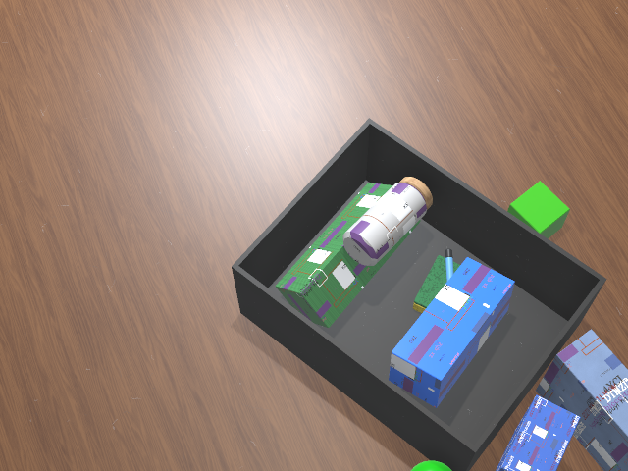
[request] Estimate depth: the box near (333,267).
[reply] 1.49 m
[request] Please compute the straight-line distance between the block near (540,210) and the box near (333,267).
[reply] 0.33 m
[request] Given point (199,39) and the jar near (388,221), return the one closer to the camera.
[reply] the jar near (388,221)
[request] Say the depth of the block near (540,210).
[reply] 1.56 m
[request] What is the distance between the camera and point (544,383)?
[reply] 1.46 m
